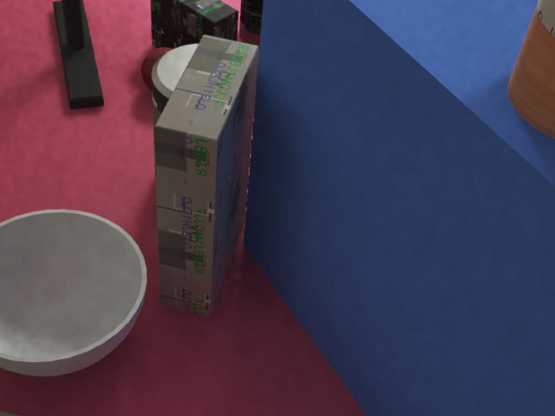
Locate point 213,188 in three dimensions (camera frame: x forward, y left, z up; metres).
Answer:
(0.471, 0.038, 0.012)

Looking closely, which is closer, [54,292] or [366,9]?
[366,9]

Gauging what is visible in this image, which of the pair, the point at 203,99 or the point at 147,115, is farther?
the point at 147,115

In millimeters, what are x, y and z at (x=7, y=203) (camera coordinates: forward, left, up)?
(621, 211, 3)

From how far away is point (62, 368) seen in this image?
0.479 m

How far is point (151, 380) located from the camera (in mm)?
525

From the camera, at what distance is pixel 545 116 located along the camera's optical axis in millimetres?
322

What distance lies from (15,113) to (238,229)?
239mm

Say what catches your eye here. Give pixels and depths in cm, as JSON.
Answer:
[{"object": "box", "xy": [204, 171], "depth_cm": 46.3}, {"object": "bowl", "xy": [57, 290], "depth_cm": 56.2}]

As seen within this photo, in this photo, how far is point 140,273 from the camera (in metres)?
0.527

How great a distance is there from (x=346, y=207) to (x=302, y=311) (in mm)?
128

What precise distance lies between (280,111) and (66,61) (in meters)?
0.324

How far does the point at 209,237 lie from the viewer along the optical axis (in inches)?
19.81

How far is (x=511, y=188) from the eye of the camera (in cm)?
32.8

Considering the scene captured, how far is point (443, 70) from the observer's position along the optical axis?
35.1 centimetres

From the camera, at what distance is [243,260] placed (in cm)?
60.2

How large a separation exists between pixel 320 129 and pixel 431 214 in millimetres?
96

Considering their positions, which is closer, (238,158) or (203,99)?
(203,99)
